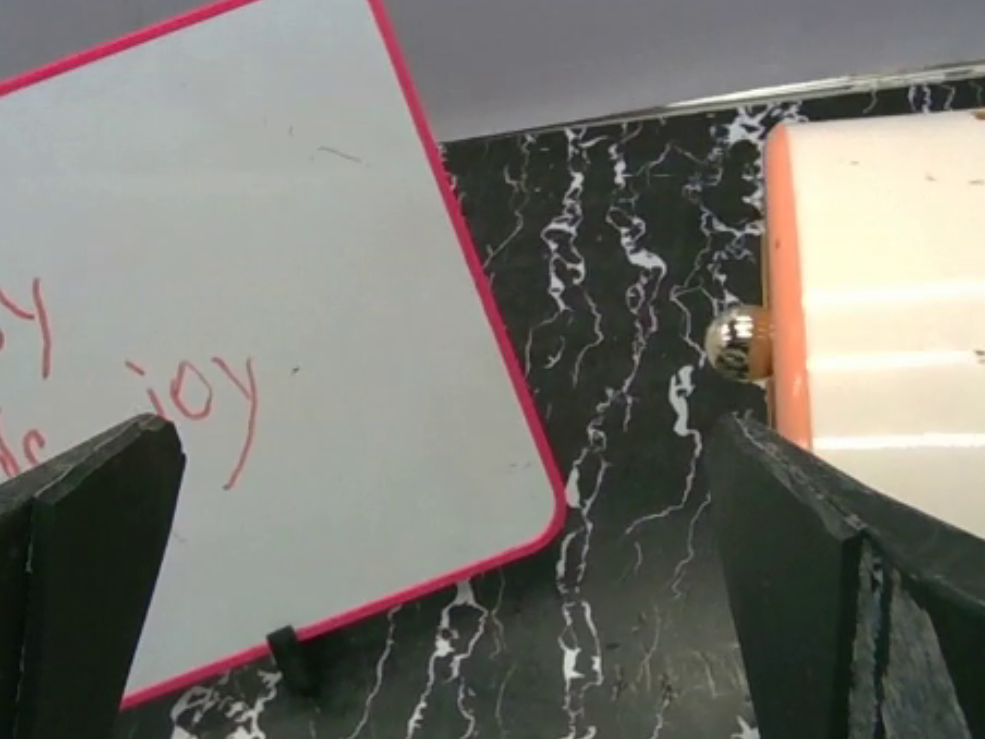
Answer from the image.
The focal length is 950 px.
Question: depth of the whiteboard at (151, 234)
Use inches. Reply in plain English.
Answer: The depth is 17.5 inches.

Question: left or right of the gripper, the whiteboard at (151, 234)? Reply in plain English.
Answer: Should be left.

